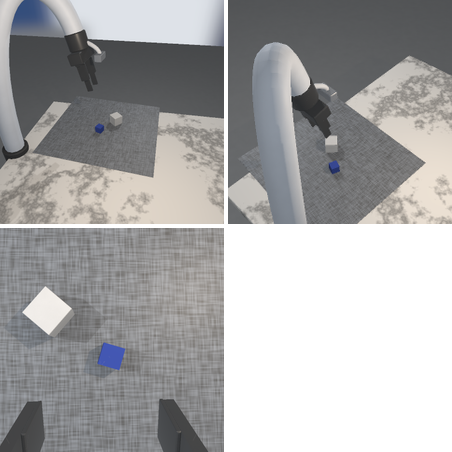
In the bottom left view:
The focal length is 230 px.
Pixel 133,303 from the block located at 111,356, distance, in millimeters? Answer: 81 millimeters
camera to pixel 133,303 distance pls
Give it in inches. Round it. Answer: 12 inches
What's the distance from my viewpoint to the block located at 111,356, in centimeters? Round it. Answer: 28 centimeters
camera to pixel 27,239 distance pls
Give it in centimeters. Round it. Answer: 30 centimeters
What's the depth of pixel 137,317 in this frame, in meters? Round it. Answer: 0.31 meters
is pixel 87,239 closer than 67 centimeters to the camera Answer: Yes
